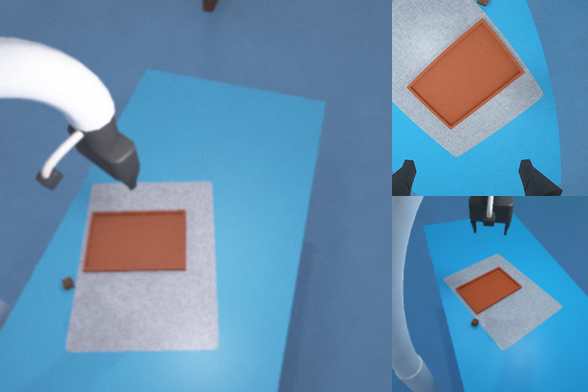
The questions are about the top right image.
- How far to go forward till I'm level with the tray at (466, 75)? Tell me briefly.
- The gripper's remaining advance to be level with the tray at (466, 75) is 29.9 centimetres.
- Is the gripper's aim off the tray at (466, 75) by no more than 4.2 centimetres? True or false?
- True.
